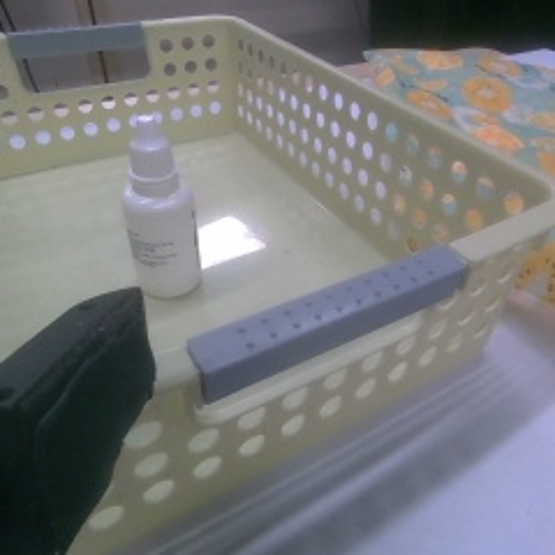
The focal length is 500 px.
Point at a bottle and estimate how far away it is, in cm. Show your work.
Location: (160, 218)
Edges: (149, 117), (169, 297)
Size in the image = √((169 − 149)² + (297 − 117)²) = 181 px
True size ≈ 8.2 cm
Depth = focal length × true size ÷ size in the image = 500 × 8.2 ÷ 181 = 22.7 cm
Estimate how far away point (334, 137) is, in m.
0.28
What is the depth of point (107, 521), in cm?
13.7
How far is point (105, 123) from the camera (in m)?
0.34
